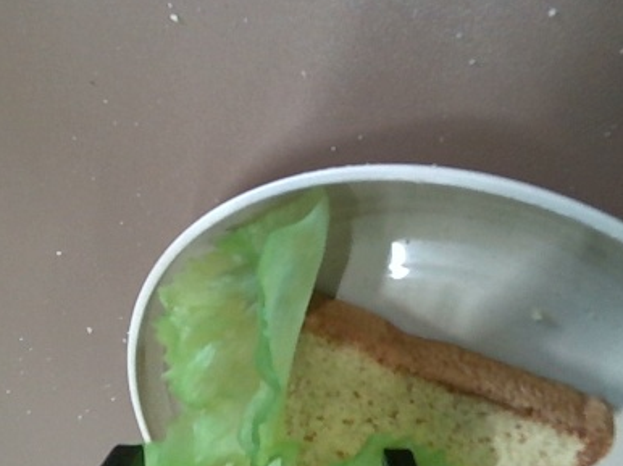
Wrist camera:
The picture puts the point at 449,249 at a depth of 164 mm.
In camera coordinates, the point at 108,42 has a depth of 182 mm.
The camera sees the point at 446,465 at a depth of 169 mm.
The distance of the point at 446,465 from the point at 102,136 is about 143 mm.
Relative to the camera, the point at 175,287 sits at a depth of 175 mm.
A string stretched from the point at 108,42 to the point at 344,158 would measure 77 mm.
